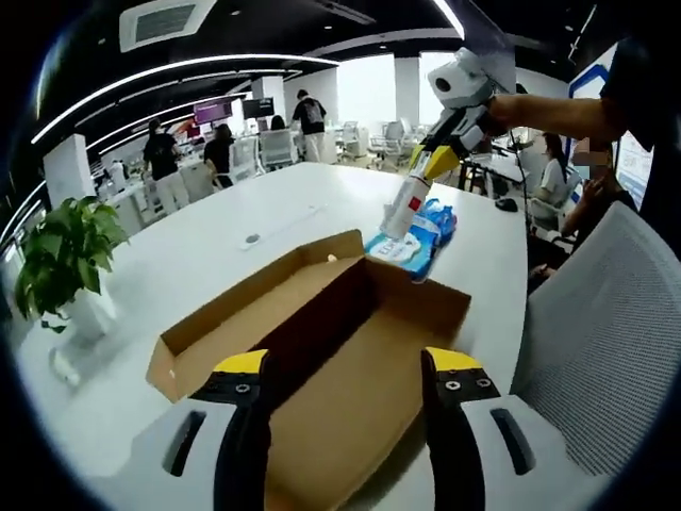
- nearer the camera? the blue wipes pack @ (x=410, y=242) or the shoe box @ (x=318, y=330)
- the shoe box
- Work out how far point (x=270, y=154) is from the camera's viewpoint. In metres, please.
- 2.908m
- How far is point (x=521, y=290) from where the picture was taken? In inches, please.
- 13.4in
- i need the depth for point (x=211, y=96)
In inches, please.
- 182.3in
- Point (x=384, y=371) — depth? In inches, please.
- 9.8in
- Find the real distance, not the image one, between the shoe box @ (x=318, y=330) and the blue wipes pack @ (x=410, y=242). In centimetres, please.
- 25.1cm
